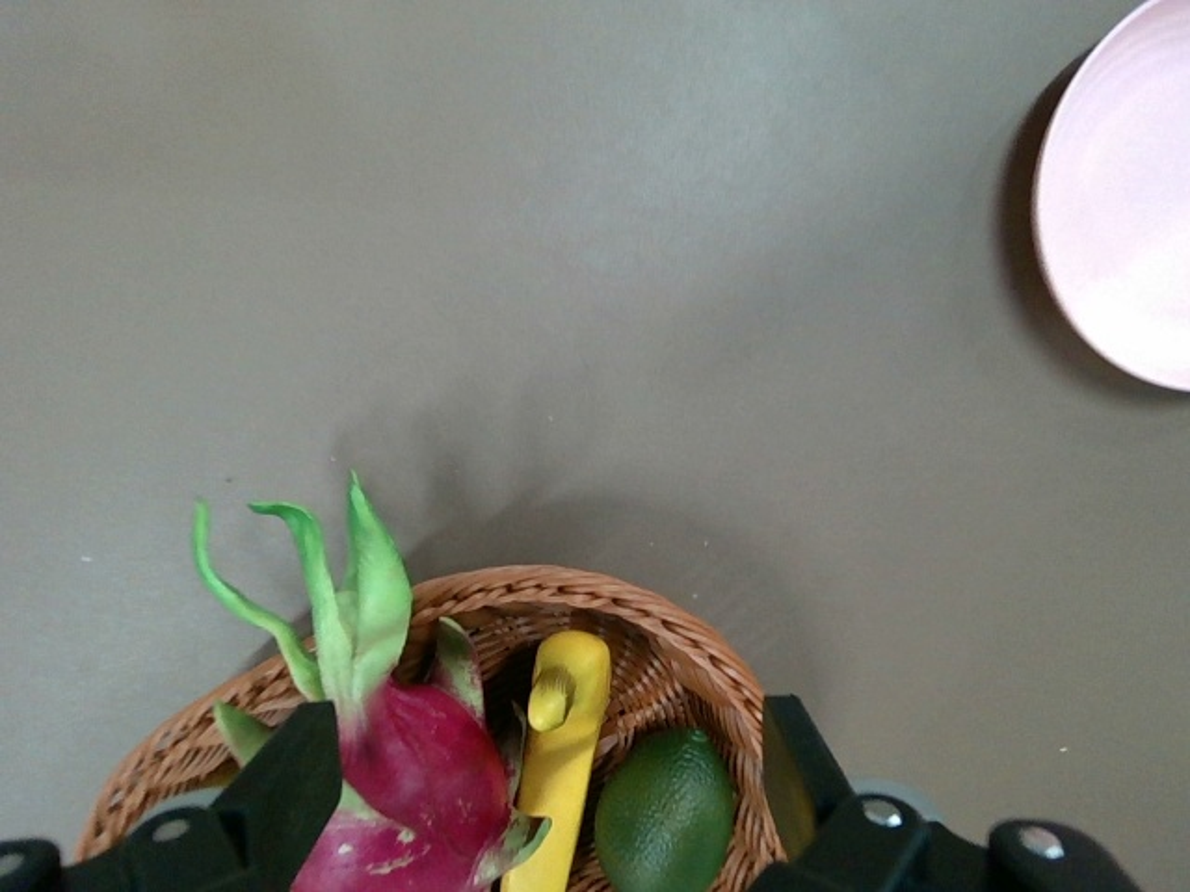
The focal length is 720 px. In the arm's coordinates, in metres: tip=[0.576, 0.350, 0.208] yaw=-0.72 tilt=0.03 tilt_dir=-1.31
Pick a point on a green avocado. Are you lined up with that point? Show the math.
Green avocado: pixel (664, 811)
Where the gripper would land: (562, 509)
Gap right in the image ≈ 0.045 m
Gap up in the image ≈ -0.127 m
Image right, in the arm's axes = (cos(yaw), sin(yaw)) = (cos(-0.72), sin(-0.72)) = (0.752, -0.659)
Image up, in the arm's axes = (-sin(yaw), cos(yaw)) = (0.659, 0.752)
Move = gap right × image right + gap up × image up = 0.045 × (0.752, -0.659) + (-0.127) × (0.659, 0.752) = (-0.050, -0.125) m
Goal = tip + move = (0.576, 0.350) + (-0.050, -0.125) = (0.526, 0.225) m
Distance to move = √((-0.050)² + (-0.125)²) = 0.135 m
Lined up (within 0.02 m)? 0.135 ≥ 0.02, so no
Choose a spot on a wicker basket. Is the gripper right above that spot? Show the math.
Wicker basket: pixel (556, 591)
Where the gripper would land: (562, 509)
Gap right in the image ≈ -0.002 m
Gap up in the image ≈ -0.023 m
Image right, in the arm's axes = (cos(yaw), sin(yaw)) = (cos(-0.72), sin(-0.72)) = (0.752, -0.659)
Image up, in the arm's axes = (-sin(yaw), cos(yaw)) = (0.659, 0.752)
Move = gap right × image right + gap up × image up = -0.002 × (0.752, -0.659) + (-0.023) × (0.659, 0.752) = (-0.017, -0.016) m
Goal = tip + move = (0.576, 0.350) + (-0.017, -0.016) = (0.559, 0.334) m
Distance to move = √((-0.017)² + (-0.016)²) = 0.023 m
Lined up (within 0.02 m)? 0.023 ≥ 0.02, so no
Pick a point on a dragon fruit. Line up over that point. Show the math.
Dragon fruit: pixel (419, 762)
Where the gripper would land: (562, 509)
Gap right in the image ≈ -0.056 m
Gap up in the image ≈ -0.077 m
Image right, in the arm's axes = (cos(yaw), sin(yaw)) = (cos(-0.72), sin(-0.72)) = (0.752, -0.659)
Image up, in the arm's axes = (-sin(yaw), cos(yaw)) = (0.659, 0.752)
Move = gap right × image right + gap up × image up = -0.056 × (0.752, -0.659) + (-0.077) × (0.659, 0.752) = (-0.093, -0.021) m
Goal = tip + move = (0.576, 0.350) + (-0.093, -0.021) = (0.483, 0.329) m
Distance to move = √((-0.093)² + (-0.021)²) = 0.095 m
Already lined up (within 0.02 m)? 0.095 ≥ 0.02, so no
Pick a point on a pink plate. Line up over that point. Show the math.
Pink plate: pixel (1137, 203)
Where the gripper would land: (562, 509)
Gap right in the image ≈ 0.297 m
Gap up in the image ≈ 0.151 m
Image right, in the arm's axes = (cos(yaw), sin(yaw)) = (cos(-0.72), sin(-0.72)) = (0.752, -0.659)
Image up, in the arm's axes = (-sin(yaw), cos(yaw)) = (0.659, 0.752)
Move = gap right × image right + gap up × image up = 0.297 × (0.752, -0.659) + 0.151 × (0.659, 0.752) = (0.323, -0.082) m
Goal = tip + move = (0.576, 0.350) + (0.323, -0.082) = (0.899, 0.268) m
Distance to move = √(0.323² + (-0.082)²) = 0.333 m
Already lined up (within 0.02 m)? 0.333 ≥ 0.02, so no
